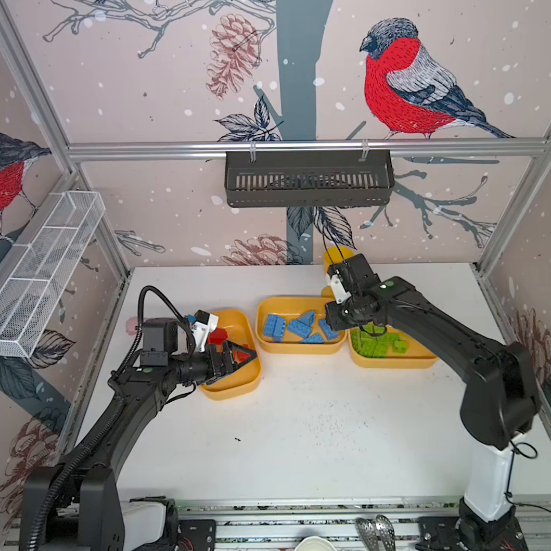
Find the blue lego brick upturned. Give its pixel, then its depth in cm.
(274, 324), 106.8 cm
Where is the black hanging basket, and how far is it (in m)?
(364, 177), 0.979 m
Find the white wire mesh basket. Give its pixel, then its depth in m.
(53, 243), 0.872 m
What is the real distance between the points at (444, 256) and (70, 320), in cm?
115.3
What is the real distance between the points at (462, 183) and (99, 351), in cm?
115.4
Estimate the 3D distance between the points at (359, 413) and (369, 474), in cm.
13.8
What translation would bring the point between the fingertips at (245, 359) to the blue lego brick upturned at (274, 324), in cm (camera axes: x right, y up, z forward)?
5.7, 5.9, 24.6
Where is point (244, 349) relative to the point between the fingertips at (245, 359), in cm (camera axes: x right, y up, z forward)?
0.3, 2.7, -5.2
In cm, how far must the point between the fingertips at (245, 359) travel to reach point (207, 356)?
10.4
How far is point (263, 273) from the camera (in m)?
1.277
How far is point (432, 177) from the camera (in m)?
1.057
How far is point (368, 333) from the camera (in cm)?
78.9
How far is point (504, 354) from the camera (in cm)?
53.7
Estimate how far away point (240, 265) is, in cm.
128.6
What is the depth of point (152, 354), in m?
0.675
